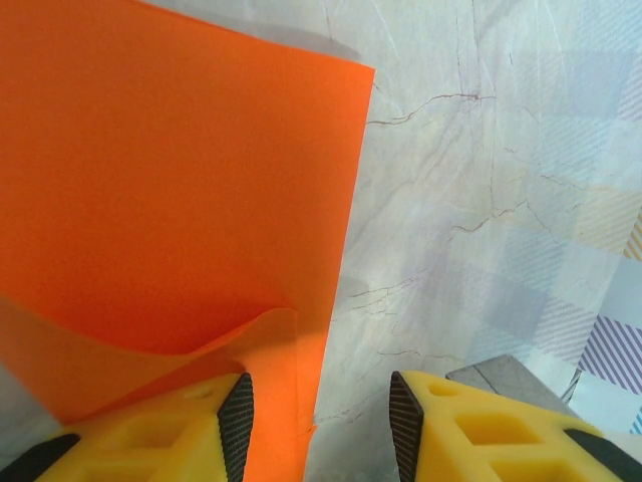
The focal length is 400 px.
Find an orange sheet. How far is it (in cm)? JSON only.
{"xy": [179, 151], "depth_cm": 6.5}
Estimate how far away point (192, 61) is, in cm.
6.2
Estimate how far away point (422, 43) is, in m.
0.099
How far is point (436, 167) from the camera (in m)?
0.123
